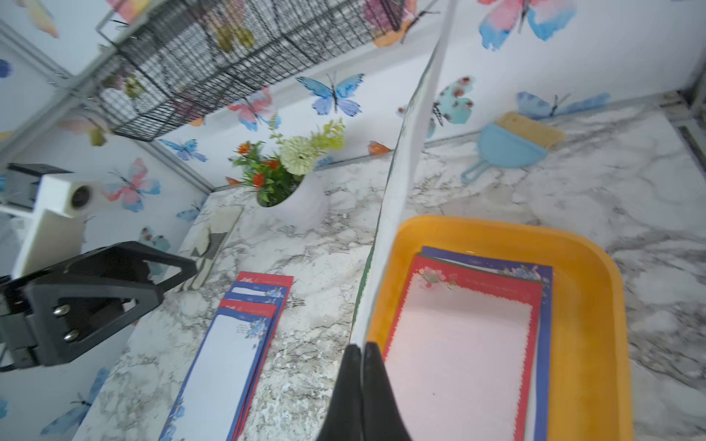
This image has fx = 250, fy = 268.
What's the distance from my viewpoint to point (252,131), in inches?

Depth: 26 inches.

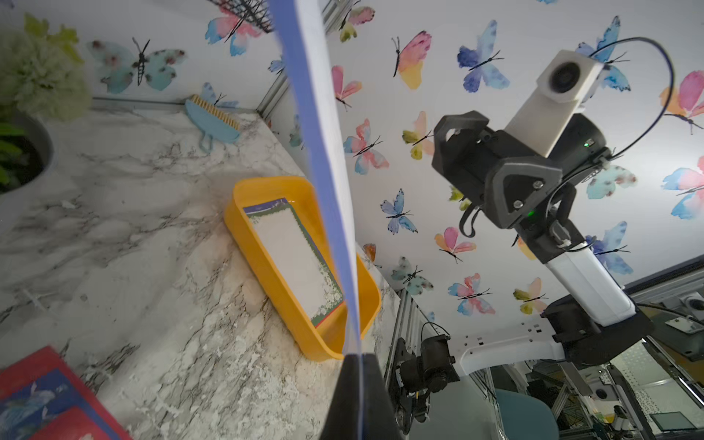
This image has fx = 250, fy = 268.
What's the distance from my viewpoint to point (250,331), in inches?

Depth: 15 inches.

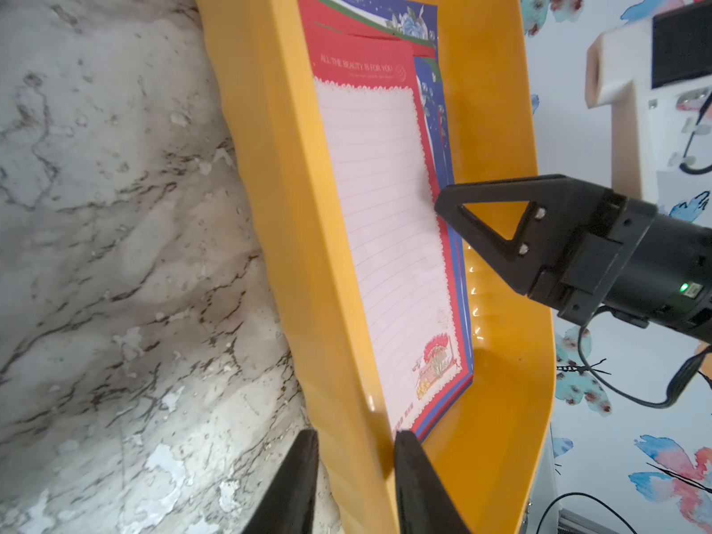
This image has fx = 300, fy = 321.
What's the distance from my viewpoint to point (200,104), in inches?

Depth: 5 inches.

